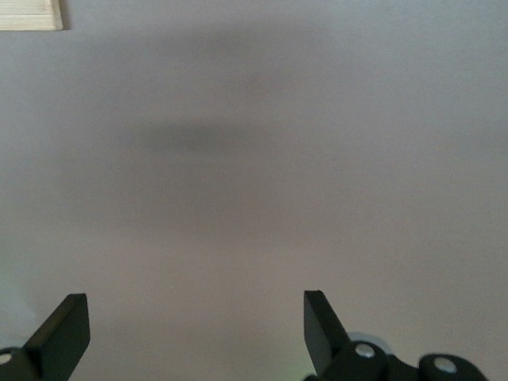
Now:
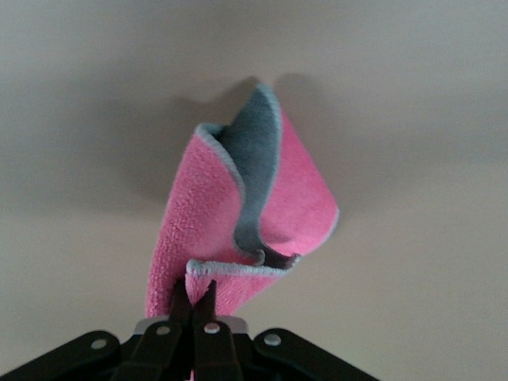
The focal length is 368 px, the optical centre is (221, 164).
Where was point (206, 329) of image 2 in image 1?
on the gripper
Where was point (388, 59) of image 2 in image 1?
[466, 64]
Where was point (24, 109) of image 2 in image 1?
[233, 88]
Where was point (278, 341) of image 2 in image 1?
on the gripper
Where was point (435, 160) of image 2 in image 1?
[493, 129]
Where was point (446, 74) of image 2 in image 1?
[500, 74]
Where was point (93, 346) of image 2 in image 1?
on the gripper
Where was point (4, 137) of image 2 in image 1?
[211, 107]
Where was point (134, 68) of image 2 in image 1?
[314, 65]
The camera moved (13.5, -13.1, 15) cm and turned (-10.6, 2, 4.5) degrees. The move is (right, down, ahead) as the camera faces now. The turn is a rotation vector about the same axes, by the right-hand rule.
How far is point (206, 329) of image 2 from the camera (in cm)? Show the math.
Match in image 1: it moves with the camera, so can't triangulate
Depth ~ 11.5 cm
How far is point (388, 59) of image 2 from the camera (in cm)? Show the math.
Match in image 1: (466, 64)
Lens distortion: small
Corrected for the turn = (466, 64) rotated by (10.6, -2, -4.5) degrees = (454, -31)
Parallax in y = -31 - 59 = -90 px
Pixels from centre = -31 - 164 = -195 px
Depth = (focal length * move down - pixels from centre * move ahead) / parallax = (368 * (-13.1) - (-195) * 15) / (-90) = (-4820.8 - (-2925)) / (-90) = -1895.8 / (-90) = 21.1 cm
